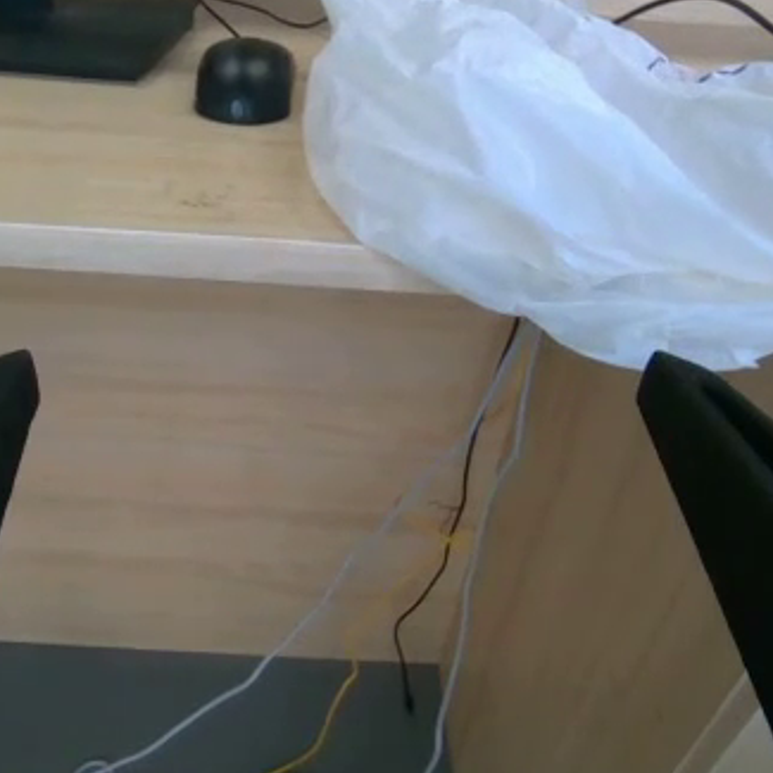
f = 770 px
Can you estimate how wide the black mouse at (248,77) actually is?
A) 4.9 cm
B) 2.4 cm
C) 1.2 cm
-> A) 4.9 cm
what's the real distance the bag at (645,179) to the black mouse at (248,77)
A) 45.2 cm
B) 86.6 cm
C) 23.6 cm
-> C) 23.6 cm
